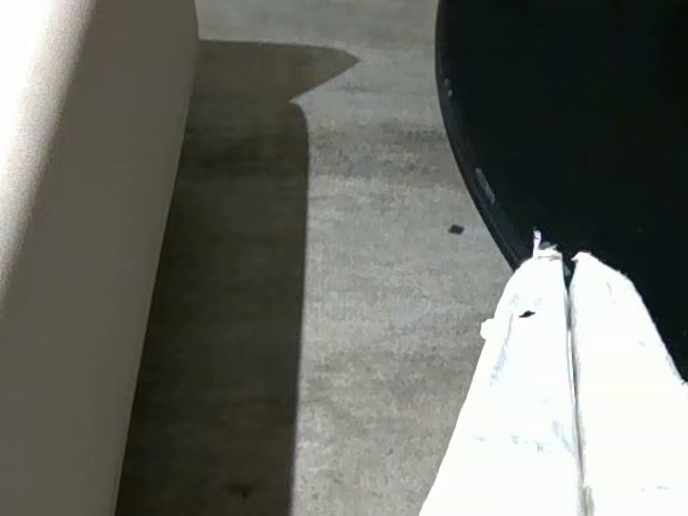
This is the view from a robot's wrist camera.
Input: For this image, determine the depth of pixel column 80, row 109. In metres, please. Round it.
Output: Pixel column 80, row 109 sits about 0.53 metres away.
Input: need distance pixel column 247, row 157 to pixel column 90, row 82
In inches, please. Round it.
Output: That's roughly 21 inches.
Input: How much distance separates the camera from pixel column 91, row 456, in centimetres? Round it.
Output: About 55 centimetres.
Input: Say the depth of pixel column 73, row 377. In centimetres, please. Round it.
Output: That's 51 centimetres.
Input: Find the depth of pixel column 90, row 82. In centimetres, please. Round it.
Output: 56 centimetres.
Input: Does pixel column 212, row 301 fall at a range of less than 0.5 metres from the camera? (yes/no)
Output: No.
